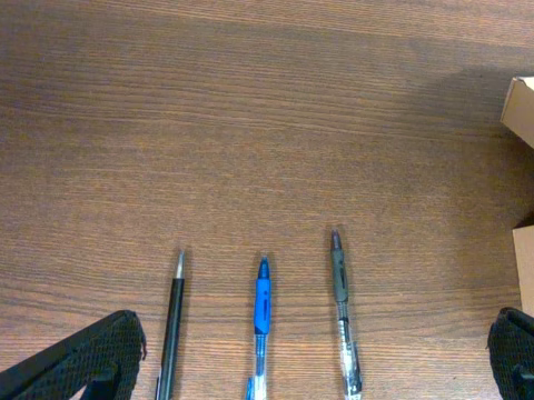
### If someone pokes the right side of the black pen located at (166,381) from the camera's perspective, does it slide closer or farther with respect to the grey pen located at (348,346)?
farther

### A curtain drawn across the picture starting from the right side would cover which first, the grey pen located at (348,346) or the blue pen located at (261,307)?
the grey pen

### If the image's left-right axis were reversed, which side of the black pen located at (166,381) would the blue pen located at (261,307) be on: right or left?
left

### If detections are sorted by top-left-origin y in ascending order, which comes first, the black pen located at (166,381) or the blue pen located at (261,307)?
the blue pen

